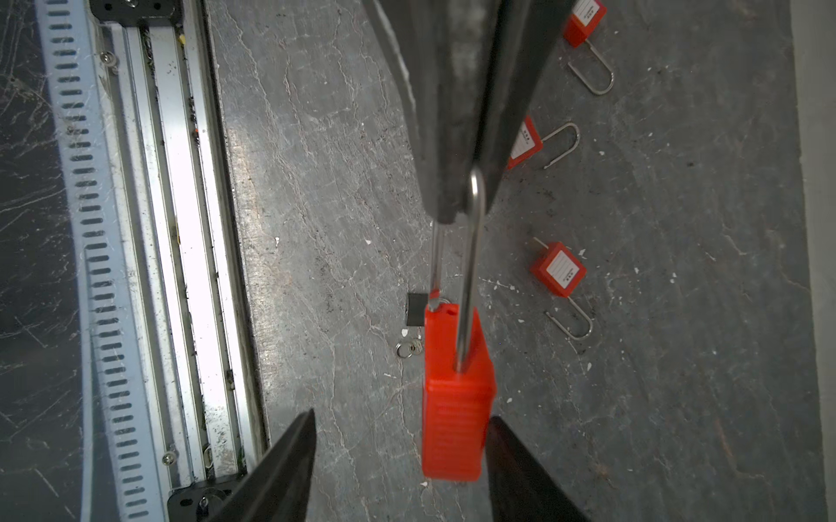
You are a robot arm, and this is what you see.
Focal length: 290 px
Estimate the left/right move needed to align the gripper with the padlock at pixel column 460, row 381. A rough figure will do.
Right by 2 centimeters
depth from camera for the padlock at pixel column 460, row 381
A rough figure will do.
About 8 centimeters
